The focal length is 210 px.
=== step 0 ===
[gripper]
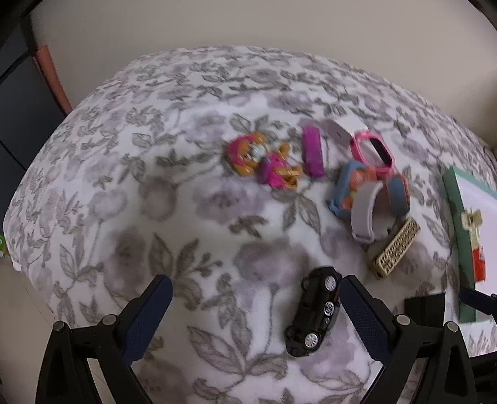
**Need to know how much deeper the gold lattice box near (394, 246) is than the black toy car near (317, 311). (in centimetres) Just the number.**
3.2

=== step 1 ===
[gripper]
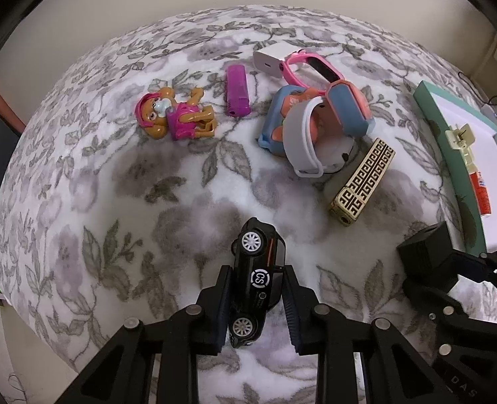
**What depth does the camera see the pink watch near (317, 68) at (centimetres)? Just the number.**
16.8

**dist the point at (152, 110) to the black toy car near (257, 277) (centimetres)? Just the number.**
15.3

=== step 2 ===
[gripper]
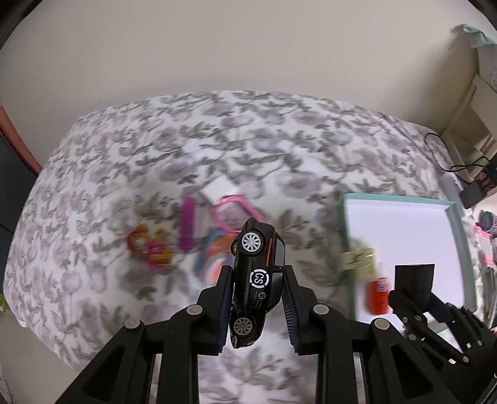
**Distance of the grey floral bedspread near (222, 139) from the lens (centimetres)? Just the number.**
37.9

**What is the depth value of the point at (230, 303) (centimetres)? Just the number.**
9.5

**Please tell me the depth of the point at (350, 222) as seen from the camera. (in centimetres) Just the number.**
27.9

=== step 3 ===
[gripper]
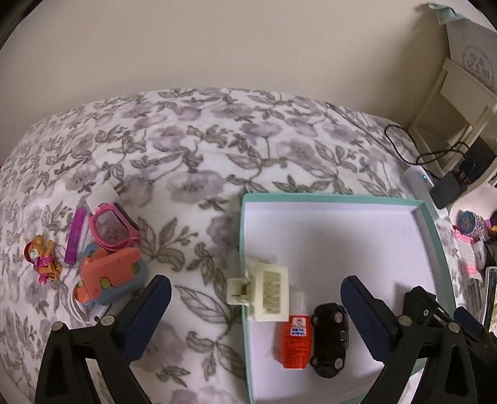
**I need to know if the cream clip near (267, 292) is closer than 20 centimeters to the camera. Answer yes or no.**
yes

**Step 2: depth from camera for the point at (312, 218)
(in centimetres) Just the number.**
28.9

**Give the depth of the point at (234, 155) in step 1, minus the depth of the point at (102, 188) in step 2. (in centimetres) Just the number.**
-18.6

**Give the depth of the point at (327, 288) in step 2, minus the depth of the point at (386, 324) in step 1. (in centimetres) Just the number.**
18.0

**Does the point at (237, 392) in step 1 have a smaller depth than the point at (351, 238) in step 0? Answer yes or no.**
yes

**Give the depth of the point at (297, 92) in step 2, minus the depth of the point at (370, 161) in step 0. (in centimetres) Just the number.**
25.0

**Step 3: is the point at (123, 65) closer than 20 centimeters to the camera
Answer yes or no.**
no

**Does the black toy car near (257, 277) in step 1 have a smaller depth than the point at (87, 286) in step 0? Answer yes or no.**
yes

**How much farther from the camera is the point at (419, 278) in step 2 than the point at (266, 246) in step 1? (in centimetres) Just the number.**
2.5

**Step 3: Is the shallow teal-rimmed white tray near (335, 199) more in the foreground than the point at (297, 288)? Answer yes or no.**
no

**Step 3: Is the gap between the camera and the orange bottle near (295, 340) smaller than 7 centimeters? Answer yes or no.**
no

